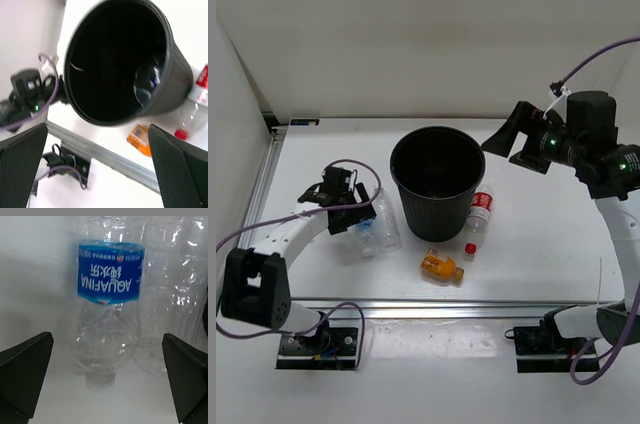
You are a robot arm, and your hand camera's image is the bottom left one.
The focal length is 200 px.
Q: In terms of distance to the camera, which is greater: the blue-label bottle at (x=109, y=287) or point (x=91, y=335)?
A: Point (x=91, y=335).
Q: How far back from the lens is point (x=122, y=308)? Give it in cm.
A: 22.1 centimeters.
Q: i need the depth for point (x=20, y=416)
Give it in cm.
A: 10.5 centimeters.
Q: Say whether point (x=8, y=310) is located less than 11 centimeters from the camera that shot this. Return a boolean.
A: False
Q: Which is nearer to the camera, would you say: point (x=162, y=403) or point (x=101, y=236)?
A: Point (x=101, y=236).
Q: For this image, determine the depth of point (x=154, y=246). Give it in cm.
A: 20.0 centimeters.
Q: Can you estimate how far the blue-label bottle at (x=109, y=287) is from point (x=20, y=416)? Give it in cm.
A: 9.7 centimeters.
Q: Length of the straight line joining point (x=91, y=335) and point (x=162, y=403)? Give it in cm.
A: 16.5 centimeters.
